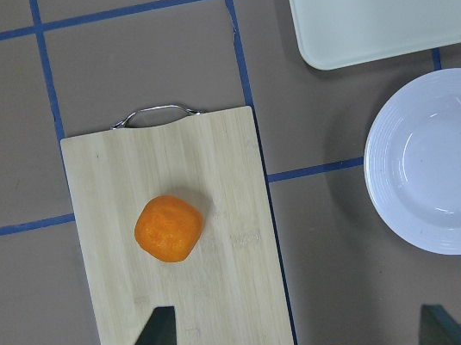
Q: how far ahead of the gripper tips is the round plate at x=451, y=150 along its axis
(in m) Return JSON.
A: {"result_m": 0.352}
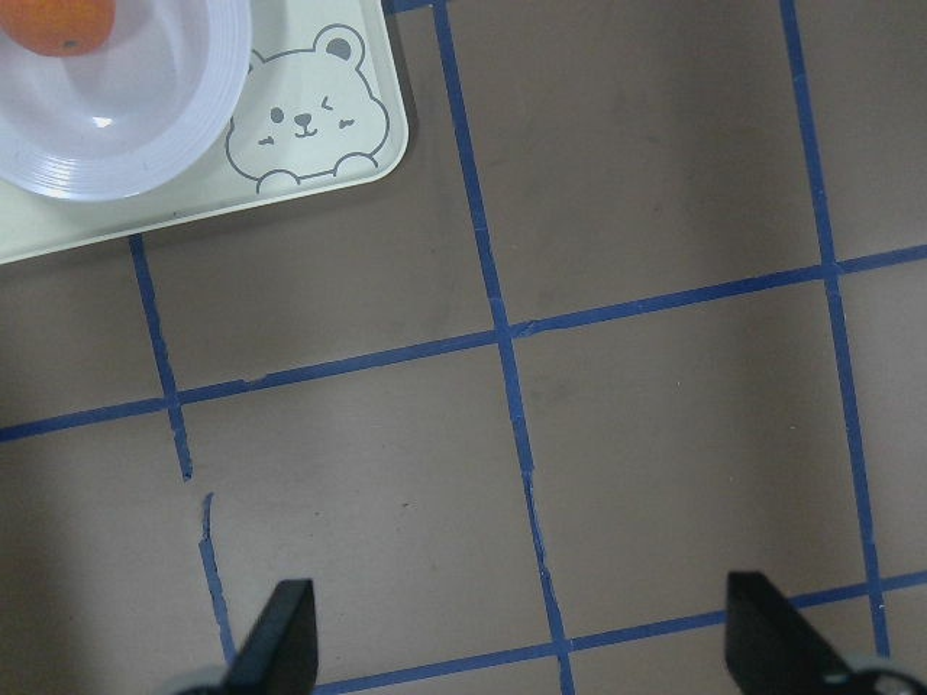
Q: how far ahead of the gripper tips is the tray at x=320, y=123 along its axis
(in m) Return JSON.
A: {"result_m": 0.329}
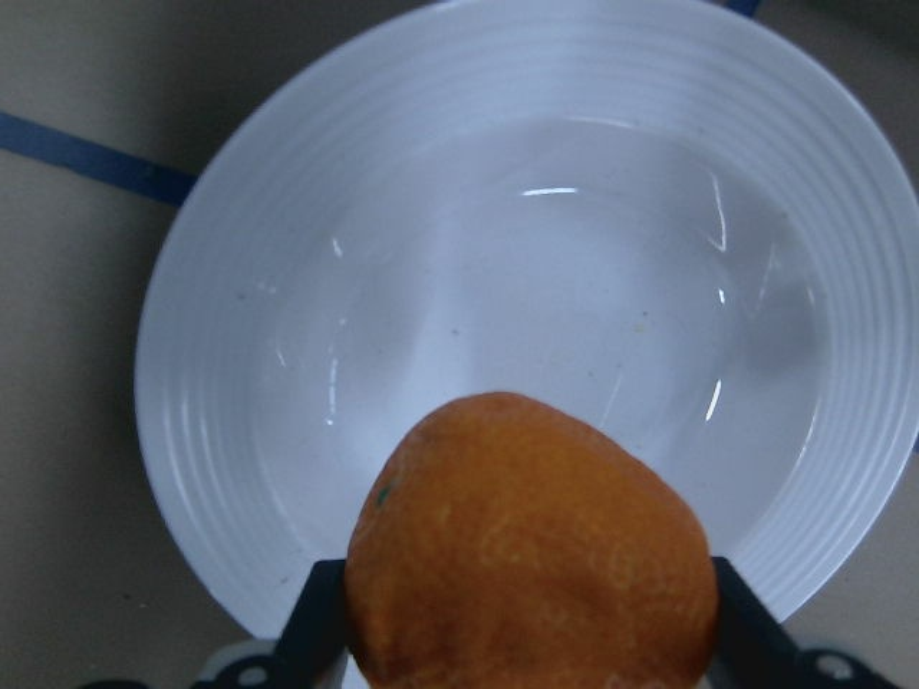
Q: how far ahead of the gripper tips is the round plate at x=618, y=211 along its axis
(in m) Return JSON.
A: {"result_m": 0.034}
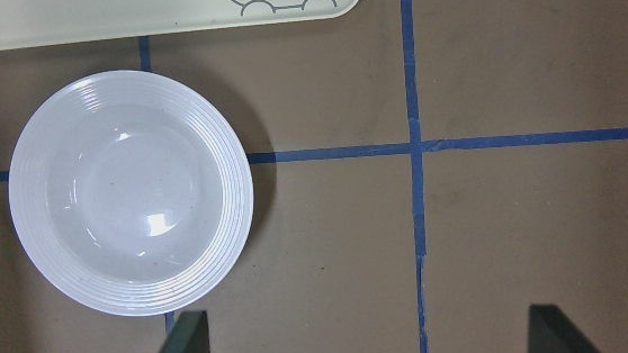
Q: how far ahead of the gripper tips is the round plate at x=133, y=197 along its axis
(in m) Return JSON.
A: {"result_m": 0.332}
